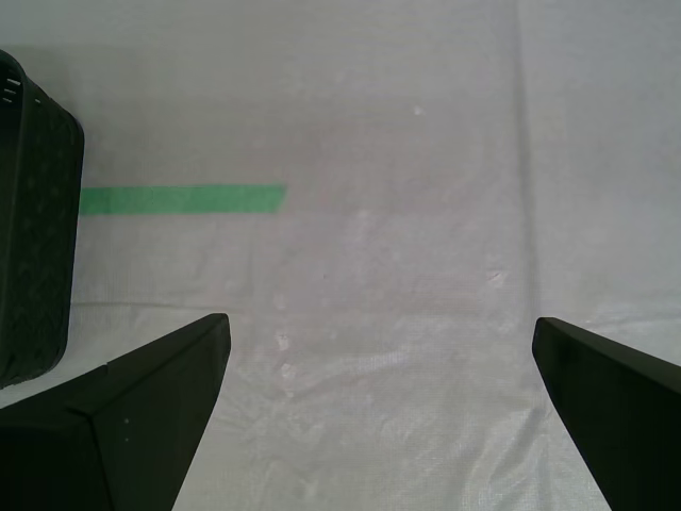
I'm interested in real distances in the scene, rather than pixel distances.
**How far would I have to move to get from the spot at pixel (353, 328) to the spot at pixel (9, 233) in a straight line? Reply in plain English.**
From the spot at pixel (353, 328) to the spot at pixel (9, 233) it is 19.7 centimetres.

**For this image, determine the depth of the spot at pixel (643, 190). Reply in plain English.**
In this image, the depth of the spot at pixel (643, 190) is roughly 28.0 centimetres.

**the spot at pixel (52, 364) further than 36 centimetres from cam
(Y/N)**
N

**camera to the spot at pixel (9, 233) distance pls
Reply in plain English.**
The z-distance from the camera to the spot at pixel (9, 233) is 21.1 centimetres.

